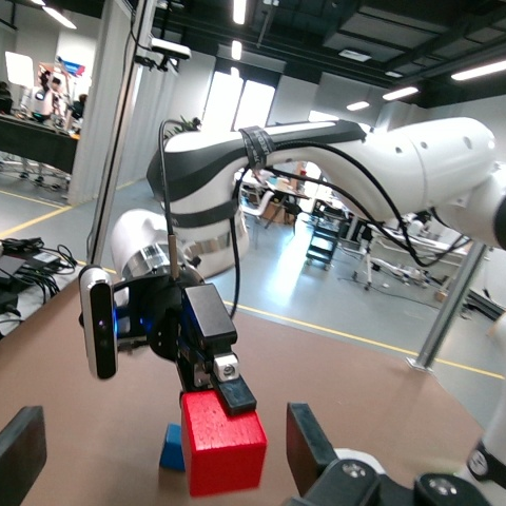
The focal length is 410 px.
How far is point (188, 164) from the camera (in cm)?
49.3
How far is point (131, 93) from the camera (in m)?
1.268
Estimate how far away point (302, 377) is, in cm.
110.3
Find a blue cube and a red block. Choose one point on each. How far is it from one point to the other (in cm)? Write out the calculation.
Blue cube: pixel (172, 448), depth ≈ 66.8 cm
Red block: pixel (221, 453), depth ≈ 31.5 cm
Gap across the image ≈ 17.1 cm
Depth gap = 66.8 − 31.5 = 35.3 cm
Total distance = √(gap across the image² + depth gap²) = √(17.1² + 35.3²) = 39.2 cm
